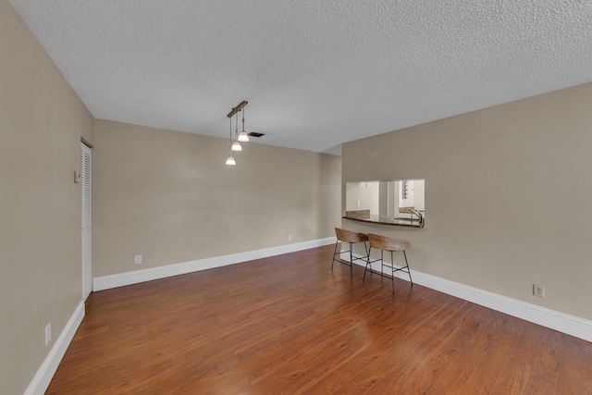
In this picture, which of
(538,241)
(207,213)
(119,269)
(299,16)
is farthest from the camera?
(207,213)

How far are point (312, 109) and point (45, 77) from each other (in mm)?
2541

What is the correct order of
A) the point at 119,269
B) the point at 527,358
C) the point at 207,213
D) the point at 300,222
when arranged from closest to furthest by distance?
the point at 527,358, the point at 119,269, the point at 207,213, the point at 300,222

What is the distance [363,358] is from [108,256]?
3785 millimetres

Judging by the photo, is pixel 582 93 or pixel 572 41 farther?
pixel 582 93

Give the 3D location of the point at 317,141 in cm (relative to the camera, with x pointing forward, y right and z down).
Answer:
(482, 48, -122)

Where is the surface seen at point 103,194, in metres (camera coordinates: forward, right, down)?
(3.33, -2.92, -0.04)

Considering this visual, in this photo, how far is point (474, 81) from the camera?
222 centimetres

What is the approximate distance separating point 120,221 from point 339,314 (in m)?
3.53

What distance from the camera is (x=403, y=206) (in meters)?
5.45

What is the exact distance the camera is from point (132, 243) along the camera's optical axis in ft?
11.6

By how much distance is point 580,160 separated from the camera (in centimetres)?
227

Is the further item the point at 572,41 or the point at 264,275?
the point at 264,275

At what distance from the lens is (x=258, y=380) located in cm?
173

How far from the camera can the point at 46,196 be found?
5.75 feet

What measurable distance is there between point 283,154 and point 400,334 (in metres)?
4.13

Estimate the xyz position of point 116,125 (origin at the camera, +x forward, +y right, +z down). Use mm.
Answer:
(3410, -2791, -1119)

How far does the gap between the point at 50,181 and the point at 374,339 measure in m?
3.24

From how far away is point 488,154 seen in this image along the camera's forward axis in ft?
9.41

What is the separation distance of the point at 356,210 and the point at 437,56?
3.54 m

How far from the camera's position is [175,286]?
348cm

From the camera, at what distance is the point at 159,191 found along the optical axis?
3771 millimetres

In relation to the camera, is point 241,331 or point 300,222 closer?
point 241,331
